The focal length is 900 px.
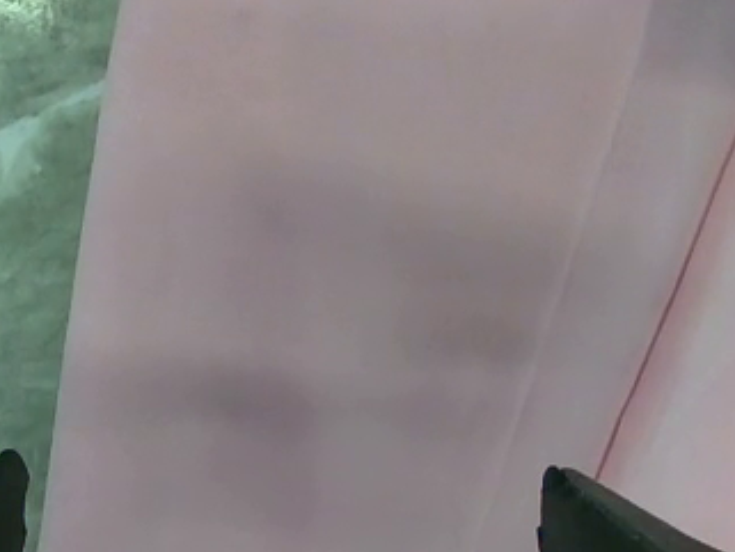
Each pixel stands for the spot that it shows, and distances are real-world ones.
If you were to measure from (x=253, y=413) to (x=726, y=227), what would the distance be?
0.152 meters

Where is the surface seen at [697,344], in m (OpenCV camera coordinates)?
(0.102, 0.022, 0.282)

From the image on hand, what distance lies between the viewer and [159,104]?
0.734ft

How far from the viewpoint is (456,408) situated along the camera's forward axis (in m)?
0.262

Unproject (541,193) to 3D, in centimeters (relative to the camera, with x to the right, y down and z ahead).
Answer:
(4.8, -2.2, 25.8)

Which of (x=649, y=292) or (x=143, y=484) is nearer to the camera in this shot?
(x=143, y=484)

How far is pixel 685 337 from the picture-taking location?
0.922ft

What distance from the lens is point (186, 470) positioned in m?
0.241

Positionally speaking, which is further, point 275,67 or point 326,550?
point 326,550

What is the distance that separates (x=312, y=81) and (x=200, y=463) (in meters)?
0.106

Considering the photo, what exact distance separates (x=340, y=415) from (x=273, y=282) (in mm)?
43

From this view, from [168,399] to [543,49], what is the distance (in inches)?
5.42

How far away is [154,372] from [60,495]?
42mm

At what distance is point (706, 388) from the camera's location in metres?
0.286

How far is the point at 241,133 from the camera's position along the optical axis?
0.231 meters

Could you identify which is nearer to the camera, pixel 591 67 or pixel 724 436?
pixel 591 67

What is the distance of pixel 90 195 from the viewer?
22.2 cm

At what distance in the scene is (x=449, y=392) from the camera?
0.853 ft

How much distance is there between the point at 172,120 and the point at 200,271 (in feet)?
0.126

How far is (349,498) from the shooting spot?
0.842 feet

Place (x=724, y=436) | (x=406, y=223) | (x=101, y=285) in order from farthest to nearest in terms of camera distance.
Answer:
(x=724, y=436) > (x=406, y=223) > (x=101, y=285)

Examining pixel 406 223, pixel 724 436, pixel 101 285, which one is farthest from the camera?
pixel 724 436

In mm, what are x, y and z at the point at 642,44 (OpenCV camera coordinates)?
(75, -63, 260)
